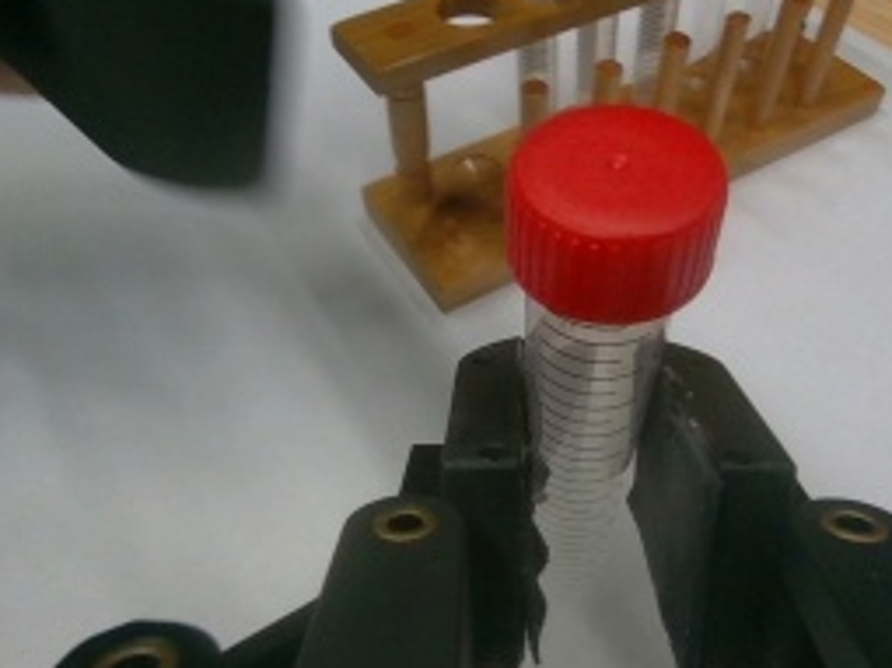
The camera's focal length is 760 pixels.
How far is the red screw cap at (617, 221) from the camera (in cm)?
7.0
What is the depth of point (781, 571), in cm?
7.5
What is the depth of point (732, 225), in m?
0.317
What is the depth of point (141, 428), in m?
0.255
